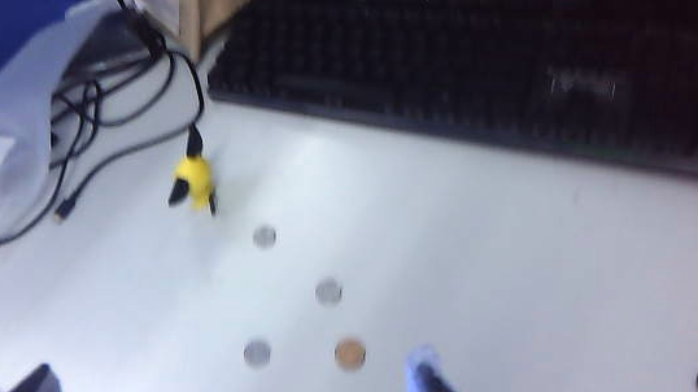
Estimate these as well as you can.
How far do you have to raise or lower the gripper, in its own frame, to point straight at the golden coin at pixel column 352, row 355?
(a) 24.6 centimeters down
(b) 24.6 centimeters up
(a)

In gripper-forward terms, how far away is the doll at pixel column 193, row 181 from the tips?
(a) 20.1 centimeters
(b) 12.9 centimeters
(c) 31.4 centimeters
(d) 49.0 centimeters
(c)

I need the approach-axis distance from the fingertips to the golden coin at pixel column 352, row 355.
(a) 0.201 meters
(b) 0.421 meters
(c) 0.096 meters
(a)

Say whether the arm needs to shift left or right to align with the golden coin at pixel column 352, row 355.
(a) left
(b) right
(b)

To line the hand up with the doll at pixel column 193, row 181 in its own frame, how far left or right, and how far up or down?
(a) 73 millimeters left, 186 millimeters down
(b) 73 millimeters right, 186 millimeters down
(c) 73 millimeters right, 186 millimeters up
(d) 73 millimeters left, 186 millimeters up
(a)

